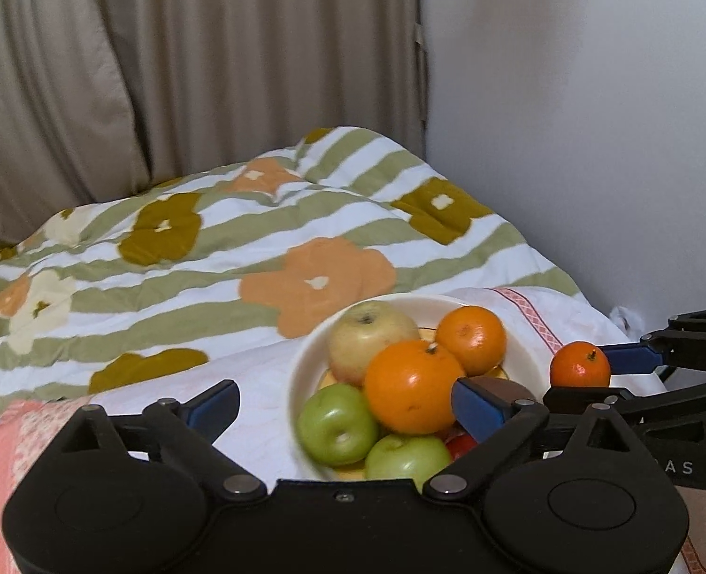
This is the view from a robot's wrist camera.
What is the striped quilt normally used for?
It is used to keep a person warm in bed.

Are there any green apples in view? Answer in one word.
Yes

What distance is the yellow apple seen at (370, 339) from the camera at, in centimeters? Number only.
23.2

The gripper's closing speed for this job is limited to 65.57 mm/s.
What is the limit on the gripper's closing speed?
65.57 mm/s

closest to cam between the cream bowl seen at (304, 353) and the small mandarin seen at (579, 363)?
small mandarin

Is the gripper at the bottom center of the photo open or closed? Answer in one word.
Open

